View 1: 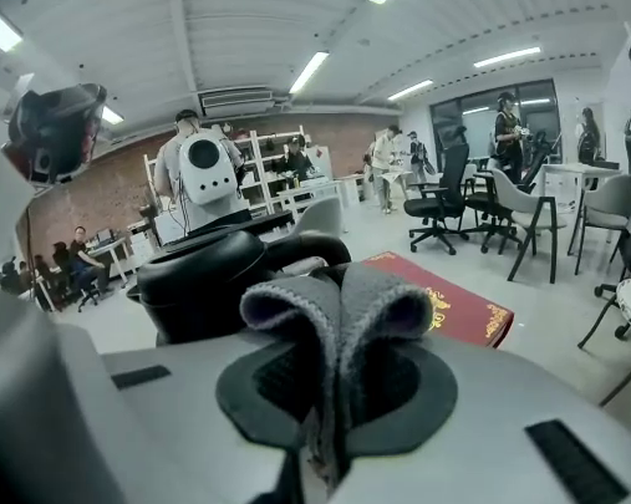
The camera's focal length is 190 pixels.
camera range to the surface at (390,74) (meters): 2.71
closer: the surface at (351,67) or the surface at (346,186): surface at (351,67)
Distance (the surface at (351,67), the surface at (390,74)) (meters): 1.00
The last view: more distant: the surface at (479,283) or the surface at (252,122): surface at (252,122)
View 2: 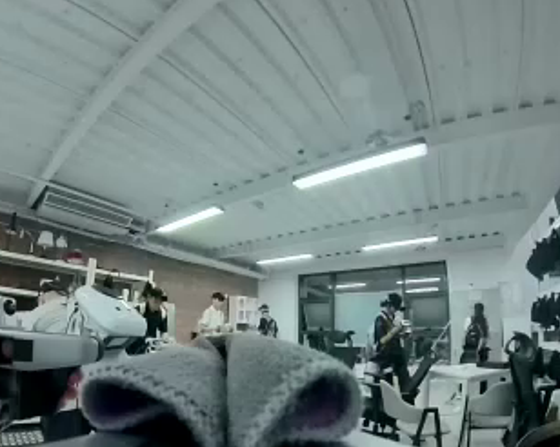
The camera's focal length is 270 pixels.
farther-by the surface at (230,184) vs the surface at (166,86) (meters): 1.47
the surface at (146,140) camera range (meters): 2.50
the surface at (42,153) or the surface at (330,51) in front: surface at (330,51)
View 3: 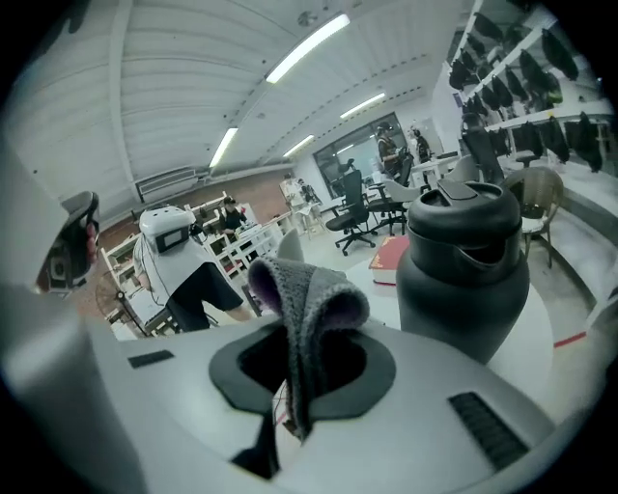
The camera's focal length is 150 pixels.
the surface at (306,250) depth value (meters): 2.88
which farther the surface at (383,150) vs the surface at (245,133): surface at (245,133)
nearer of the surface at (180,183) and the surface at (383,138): surface at (383,138)
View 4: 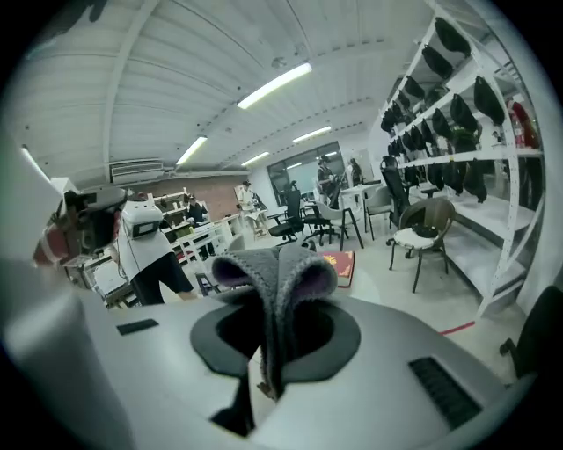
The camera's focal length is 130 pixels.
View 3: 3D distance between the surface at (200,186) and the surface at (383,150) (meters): 4.38
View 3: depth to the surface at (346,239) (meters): 2.16
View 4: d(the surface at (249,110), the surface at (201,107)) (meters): 0.98
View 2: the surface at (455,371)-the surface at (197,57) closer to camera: surface at (197,57)
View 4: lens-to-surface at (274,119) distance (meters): 2.88
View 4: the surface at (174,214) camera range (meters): 3.06
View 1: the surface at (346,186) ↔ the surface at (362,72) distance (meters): 2.55
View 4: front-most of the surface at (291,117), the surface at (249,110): surface at (249,110)
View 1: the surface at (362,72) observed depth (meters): 2.68
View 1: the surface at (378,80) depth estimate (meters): 3.00
